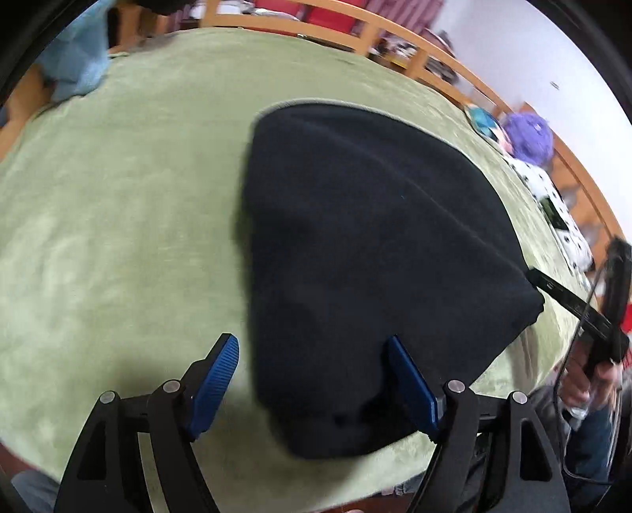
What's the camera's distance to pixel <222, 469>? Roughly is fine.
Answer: ~10 cm
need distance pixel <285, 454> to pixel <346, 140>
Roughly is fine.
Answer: ~22 cm
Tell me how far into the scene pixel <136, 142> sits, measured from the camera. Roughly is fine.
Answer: ~19 cm
